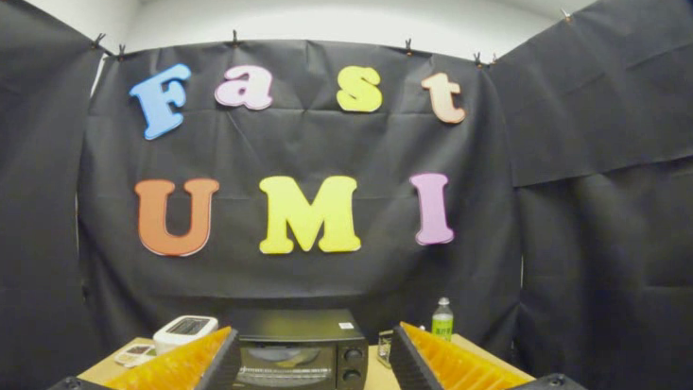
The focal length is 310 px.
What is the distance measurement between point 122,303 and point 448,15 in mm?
2350

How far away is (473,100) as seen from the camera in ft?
4.296

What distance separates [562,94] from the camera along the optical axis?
0.940 m

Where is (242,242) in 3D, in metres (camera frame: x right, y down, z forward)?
(-0.341, 0.176, 0.967)

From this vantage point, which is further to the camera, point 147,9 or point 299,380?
point 147,9

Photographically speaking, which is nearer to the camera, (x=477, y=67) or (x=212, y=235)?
(x=212, y=235)

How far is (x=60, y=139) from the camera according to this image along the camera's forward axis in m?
0.756

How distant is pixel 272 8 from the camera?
136.6cm

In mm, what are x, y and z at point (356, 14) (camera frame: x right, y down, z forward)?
(86, -1138, 1425)

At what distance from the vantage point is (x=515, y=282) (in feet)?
3.571

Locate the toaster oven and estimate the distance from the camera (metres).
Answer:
(299, 351), 0.519 metres

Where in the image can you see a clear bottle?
[442, 318]

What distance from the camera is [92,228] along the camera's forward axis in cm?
84.0

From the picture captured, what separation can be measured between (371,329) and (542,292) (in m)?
0.689

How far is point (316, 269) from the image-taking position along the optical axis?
97.8 cm

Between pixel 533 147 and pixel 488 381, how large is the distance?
4.274 feet

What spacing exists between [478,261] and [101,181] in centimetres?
148.1

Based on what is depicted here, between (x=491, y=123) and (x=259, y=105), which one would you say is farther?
(x=491, y=123)

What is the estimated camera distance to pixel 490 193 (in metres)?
1.182
